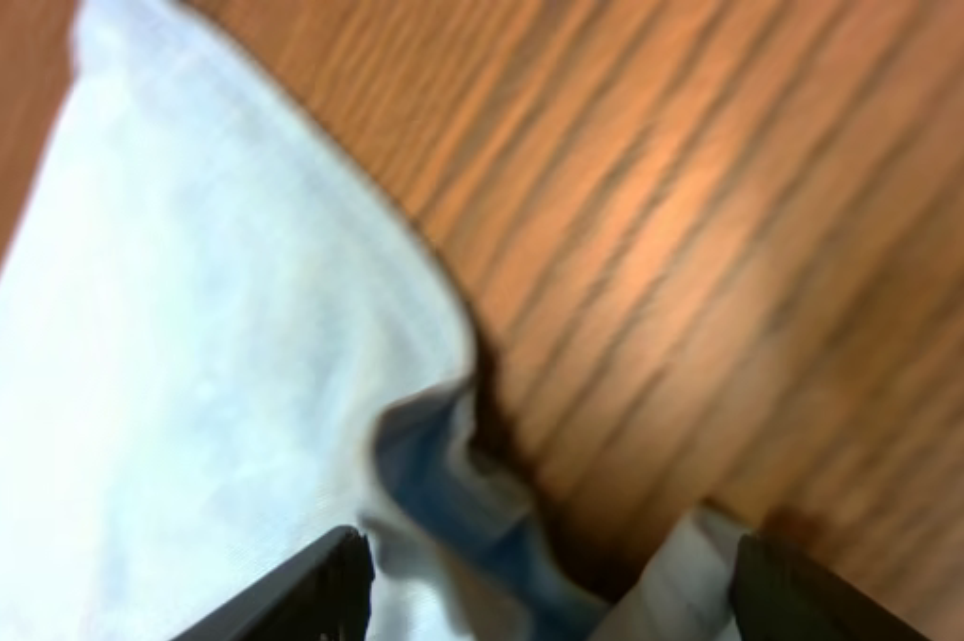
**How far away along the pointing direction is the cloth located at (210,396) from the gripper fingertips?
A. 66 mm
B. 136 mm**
A. 66 mm

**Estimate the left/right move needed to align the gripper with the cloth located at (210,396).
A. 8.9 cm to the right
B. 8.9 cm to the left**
B. 8.9 cm to the left

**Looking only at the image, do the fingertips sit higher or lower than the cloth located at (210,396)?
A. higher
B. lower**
B. lower

